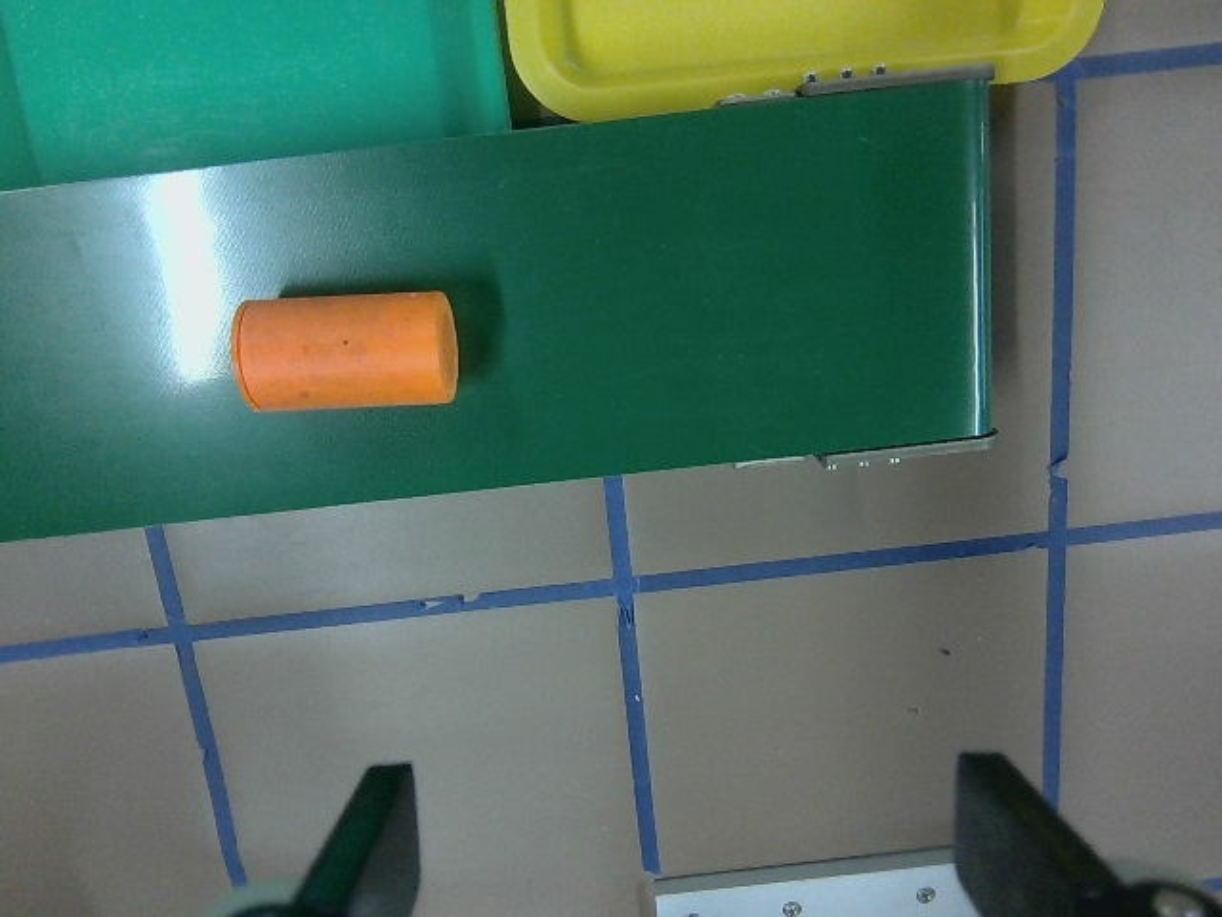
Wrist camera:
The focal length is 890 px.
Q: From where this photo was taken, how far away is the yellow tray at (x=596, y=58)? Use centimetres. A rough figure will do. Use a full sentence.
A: The z-distance from the camera to the yellow tray at (x=596, y=58) is 42 centimetres.
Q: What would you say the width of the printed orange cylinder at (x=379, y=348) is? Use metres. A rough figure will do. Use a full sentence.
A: Measured across, the printed orange cylinder at (x=379, y=348) comes to 0.04 metres.
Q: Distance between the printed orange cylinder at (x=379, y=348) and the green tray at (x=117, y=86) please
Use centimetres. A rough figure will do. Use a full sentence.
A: The segment joining the printed orange cylinder at (x=379, y=348) and the green tray at (x=117, y=86) has a length of 21 centimetres.
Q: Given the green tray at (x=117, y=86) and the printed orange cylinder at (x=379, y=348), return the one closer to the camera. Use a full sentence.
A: Looking at the green tray at (x=117, y=86) and the printed orange cylinder at (x=379, y=348), what sits nearer the lens is the printed orange cylinder.
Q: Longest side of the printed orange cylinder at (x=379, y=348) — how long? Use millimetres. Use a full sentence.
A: The object referred to as the printed orange cylinder at (x=379, y=348) is roughly 88 millimetres long.
